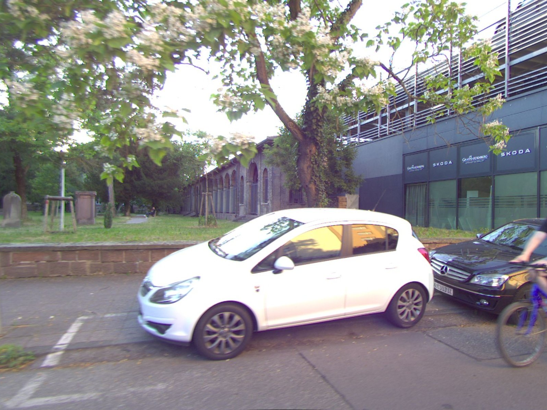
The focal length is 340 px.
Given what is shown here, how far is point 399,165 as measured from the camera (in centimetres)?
1881

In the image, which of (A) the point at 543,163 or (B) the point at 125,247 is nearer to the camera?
(B) the point at 125,247

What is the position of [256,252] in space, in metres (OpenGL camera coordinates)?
(-0.18, -0.50, -3.73)

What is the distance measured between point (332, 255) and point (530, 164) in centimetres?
1215

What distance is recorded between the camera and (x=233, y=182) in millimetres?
34471

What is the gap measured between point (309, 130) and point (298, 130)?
0.97 feet

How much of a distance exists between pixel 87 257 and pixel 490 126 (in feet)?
32.5

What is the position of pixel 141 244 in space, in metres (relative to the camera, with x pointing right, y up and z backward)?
(-2.66, -0.77, -6.90)

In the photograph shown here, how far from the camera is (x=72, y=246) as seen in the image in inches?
258

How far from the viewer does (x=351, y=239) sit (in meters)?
4.18

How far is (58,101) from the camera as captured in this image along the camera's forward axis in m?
4.07

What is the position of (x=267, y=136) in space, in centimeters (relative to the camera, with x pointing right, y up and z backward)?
(-37, 432, -2232)

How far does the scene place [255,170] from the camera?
2918 cm

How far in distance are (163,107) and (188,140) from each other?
43.4 meters

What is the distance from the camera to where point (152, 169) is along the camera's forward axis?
42.0 metres

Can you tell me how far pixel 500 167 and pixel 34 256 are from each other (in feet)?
50.6

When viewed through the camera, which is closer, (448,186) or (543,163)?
(543,163)

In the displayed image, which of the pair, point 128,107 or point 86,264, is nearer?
point 128,107

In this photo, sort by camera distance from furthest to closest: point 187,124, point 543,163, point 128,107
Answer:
point 543,163 → point 128,107 → point 187,124

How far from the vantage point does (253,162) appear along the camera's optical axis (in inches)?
1108

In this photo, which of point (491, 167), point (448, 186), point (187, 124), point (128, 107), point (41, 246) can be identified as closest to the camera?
point (187, 124)

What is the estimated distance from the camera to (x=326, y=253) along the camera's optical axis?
14.5 feet

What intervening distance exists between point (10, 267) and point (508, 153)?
51.9ft
